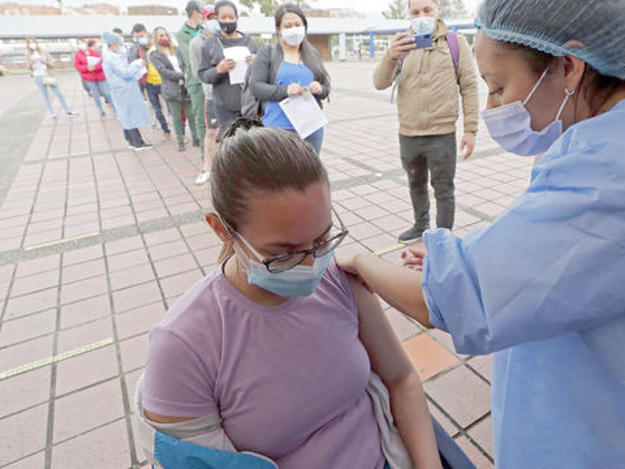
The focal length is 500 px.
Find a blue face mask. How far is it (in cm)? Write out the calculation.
Pixel: (288, 278)
Endpoints: (248, 270), (320, 278)
Size in the image = sqrt((320 - 248)**2 + (278 - 270)**2) = 72 px
Real size ~ 11.9 cm
Distance = focal length * real size / size in the image = 500 * 11.9 / 72 = 82.6 cm
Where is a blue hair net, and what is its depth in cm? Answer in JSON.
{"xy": [585, 20], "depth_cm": 67.3}
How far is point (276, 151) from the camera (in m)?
0.793
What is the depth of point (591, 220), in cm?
58.0
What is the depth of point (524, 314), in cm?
59.8
